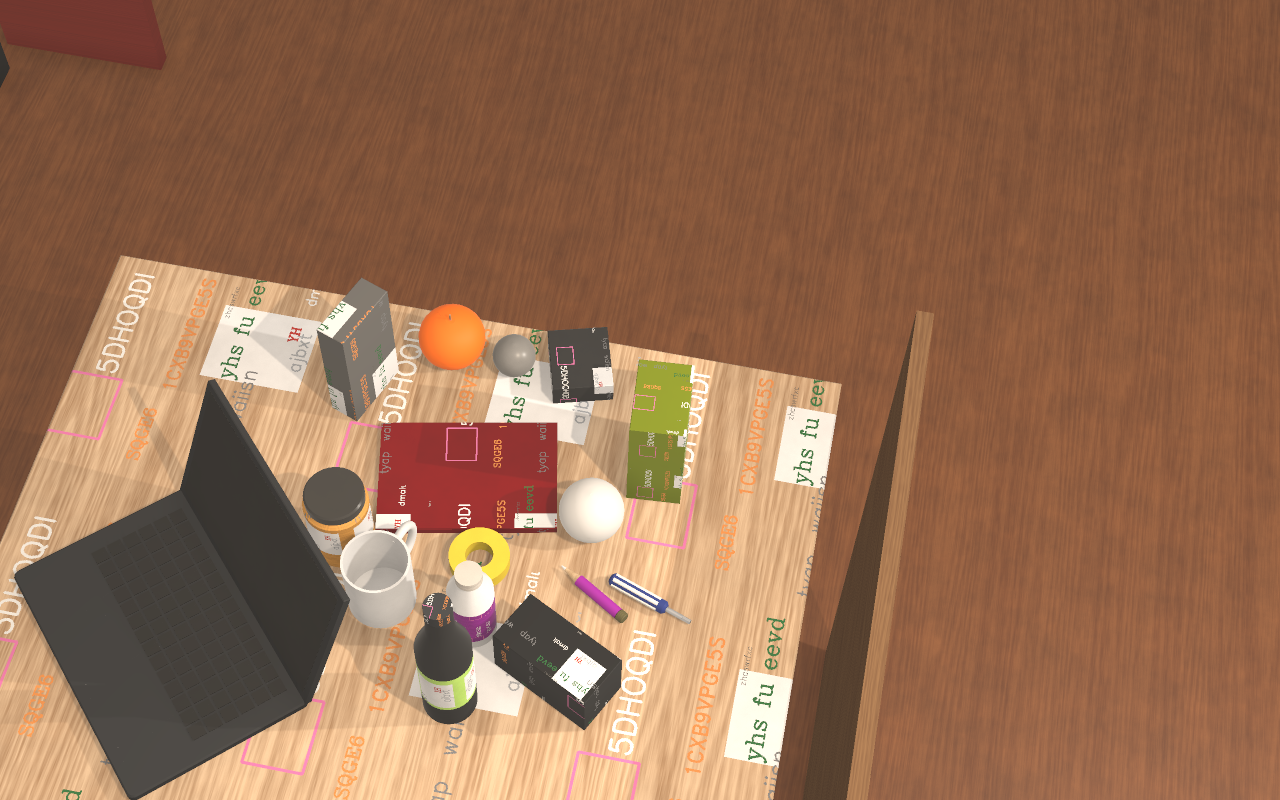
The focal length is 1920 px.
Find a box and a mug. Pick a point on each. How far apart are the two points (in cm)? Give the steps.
Box: pixel (580, 365), depth ≈ 229.1 cm
Mug: pixel (380, 576), depth ≈ 216.8 cm
Difference in the image plane ≈ 32.7 cm
Depth difference = 229.1 − 216.8 = 12.3 cm
Total distance = √(difference in the image plane² + depth difference²) = √(32.7² + 12.3²) = 34.9 cm
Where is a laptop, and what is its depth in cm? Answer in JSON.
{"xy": [191, 612], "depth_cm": 212.8}
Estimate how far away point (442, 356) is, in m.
2.272
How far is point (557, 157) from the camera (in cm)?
349.0
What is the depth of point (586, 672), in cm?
203.8
